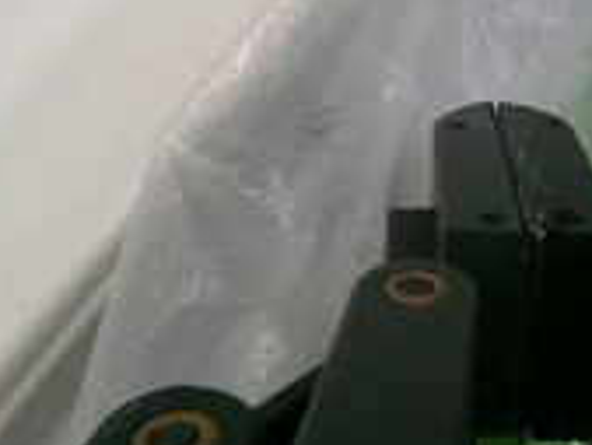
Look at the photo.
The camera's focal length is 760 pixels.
- Depth reading at pixel (194, 134) in millimetres?
= 108
- Find the distance between pixel (250, 162) and pixel (1, 268). (in millimetres)
= 36
- How far is pixel (250, 327) from me, looking through this camera in millimetres?
= 99
- What's the camera depth reading for pixel (260, 89) in millimetres?
= 106
- Determine the distance from pixel (260, 89) to pixel (194, 134). (in millimetres)
= 11
